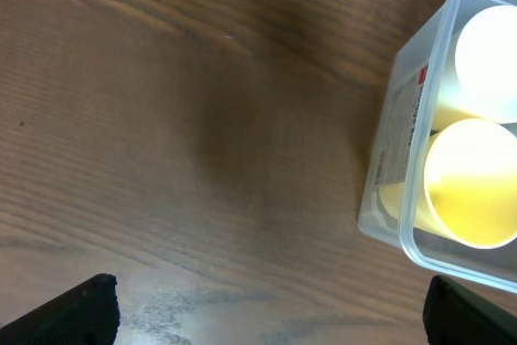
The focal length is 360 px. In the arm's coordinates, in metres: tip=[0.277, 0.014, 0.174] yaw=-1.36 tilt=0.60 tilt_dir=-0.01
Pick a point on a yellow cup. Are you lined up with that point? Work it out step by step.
Yellow cup: at (476, 205)
Spot straight below the gripper: (229, 239)
Error right in the image ≈ 0.173 m
Error up in the image ≈ 0.028 m
Image right, in the arm's axes = (cos(yaw), sin(yaw)) = (cos(-1.36), sin(-1.36)) = (0.209, -0.978)
Image up, in the arm's axes = (-sin(yaw), cos(yaw)) = (0.978, 0.209)
Move = error right × image right + error up × image up = 0.173 × (0.209, -0.978) + 0.028 × (0.978, 0.209) = (0.064, -0.163) m
New position = tip + move = (0.277, 0.014) + (0.064, -0.163) = (0.341, -0.149) m
Length of the move = √(0.064² + (-0.163)²) = 0.175 m
Lined up (within 0.02 m)? 0.175 ≥ 0.02, so no
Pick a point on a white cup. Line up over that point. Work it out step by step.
White cup: at (505, 65)
Spot straight below the gripper: (229, 239)
Error right in the image ≈ 0.168 m
Error up in the image ≈ 0.116 m
Image right, in the arm's axes = (cos(yaw), sin(yaw)) = (cos(-1.36), sin(-1.36)) = (0.209, -0.978)
Image up, in the arm's axes = (-sin(yaw), cos(yaw)) = (0.978, 0.209)
Move = error right × image right + error up × image up = 0.168 × (0.209, -0.978) + 0.116 × (0.978, 0.209) = (0.149, -0.140) m
New position = tip + move = (0.277, 0.014) + (0.149, -0.140) = (0.426, -0.126) m
Length of the move = √(0.149² + (-0.140)²) = 0.204 m
Lined up before the move (within 0.02 m)? 0.204 ≥ 0.02, so no
